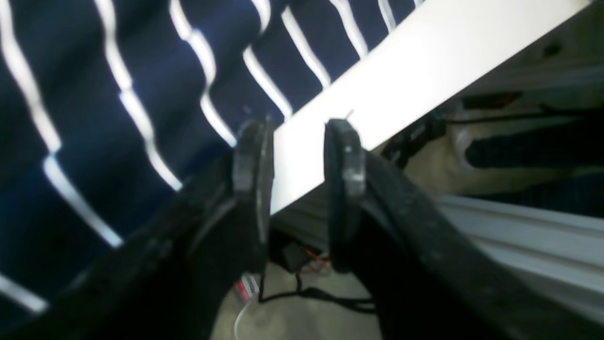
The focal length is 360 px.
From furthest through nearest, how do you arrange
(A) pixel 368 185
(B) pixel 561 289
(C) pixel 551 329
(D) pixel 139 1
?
(B) pixel 561 289 → (D) pixel 139 1 → (A) pixel 368 185 → (C) pixel 551 329

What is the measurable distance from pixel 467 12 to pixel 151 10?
0.181 m

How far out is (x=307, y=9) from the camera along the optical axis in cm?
15.9

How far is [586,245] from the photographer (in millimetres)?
196

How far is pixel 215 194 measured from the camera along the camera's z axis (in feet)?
0.271

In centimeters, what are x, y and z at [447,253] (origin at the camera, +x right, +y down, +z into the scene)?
(2.6, 1.5, 6.4)

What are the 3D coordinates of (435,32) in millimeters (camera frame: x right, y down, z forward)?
(76, -78, 201)

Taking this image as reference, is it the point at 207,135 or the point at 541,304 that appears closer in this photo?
the point at 541,304

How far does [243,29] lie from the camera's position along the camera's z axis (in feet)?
0.460

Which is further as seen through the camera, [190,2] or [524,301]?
[190,2]

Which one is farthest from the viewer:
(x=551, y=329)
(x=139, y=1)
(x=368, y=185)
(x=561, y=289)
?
(x=561, y=289)

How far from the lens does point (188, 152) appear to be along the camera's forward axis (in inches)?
5.49

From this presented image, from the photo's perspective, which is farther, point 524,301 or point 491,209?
point 491,209

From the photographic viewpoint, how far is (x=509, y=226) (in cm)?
22.9

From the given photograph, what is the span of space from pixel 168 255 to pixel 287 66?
0.110m

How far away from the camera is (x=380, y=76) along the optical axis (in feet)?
0.596

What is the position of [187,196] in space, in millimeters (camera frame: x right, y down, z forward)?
(-26, 6, 81)

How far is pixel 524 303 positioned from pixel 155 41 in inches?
5.32

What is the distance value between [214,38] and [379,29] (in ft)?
0.286

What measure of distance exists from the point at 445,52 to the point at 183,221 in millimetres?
187

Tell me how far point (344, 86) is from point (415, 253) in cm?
12.0

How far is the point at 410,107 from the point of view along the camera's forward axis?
193mm

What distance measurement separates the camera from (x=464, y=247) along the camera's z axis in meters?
0.066
